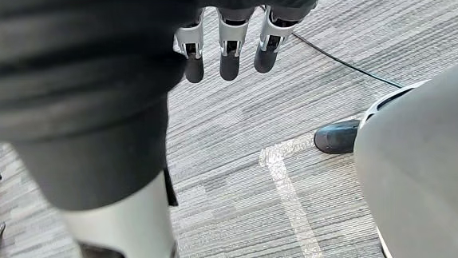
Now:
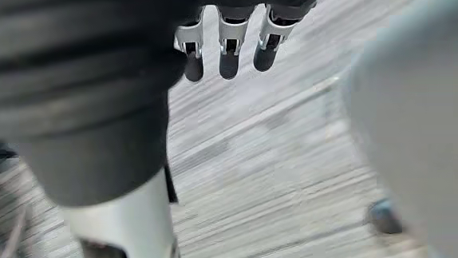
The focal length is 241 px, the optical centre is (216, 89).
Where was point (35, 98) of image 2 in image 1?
on the gripper
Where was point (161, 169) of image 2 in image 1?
on the gripper
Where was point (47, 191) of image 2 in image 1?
on the gripper
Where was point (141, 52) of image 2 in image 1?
on the gripper
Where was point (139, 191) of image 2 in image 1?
on the gripper
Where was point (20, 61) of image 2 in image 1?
on the gripper
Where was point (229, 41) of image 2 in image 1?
on the gripper
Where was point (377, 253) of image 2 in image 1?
out of view
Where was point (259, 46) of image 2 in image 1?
on the gripper
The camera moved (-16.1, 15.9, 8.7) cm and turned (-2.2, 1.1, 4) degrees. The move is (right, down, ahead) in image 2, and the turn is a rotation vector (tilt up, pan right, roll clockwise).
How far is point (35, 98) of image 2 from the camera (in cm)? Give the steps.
Same point in image 1: it moves with the camera, so can't triangulate
Estimated depth ≈ 4.8 cm
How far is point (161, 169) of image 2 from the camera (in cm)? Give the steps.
Same point in image 1: it moves with the camera, so can't triangulate
Estimated depth ≈ 6.8 cm
